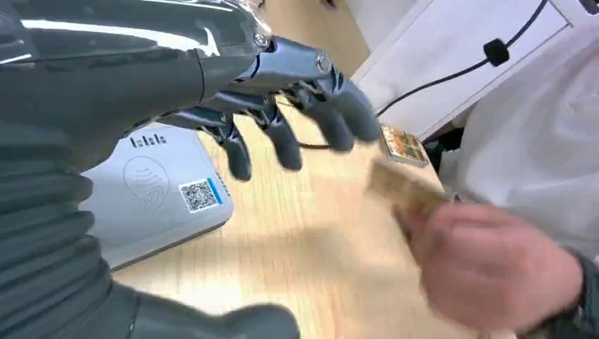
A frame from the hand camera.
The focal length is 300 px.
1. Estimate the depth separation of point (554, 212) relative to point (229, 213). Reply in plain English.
Looks like 0.201 meters.
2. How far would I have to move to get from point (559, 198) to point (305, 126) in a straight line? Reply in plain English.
~0.381 meters
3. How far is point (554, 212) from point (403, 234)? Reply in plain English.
~0.258 meters
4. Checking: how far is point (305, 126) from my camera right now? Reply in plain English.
About 0.361 meters.
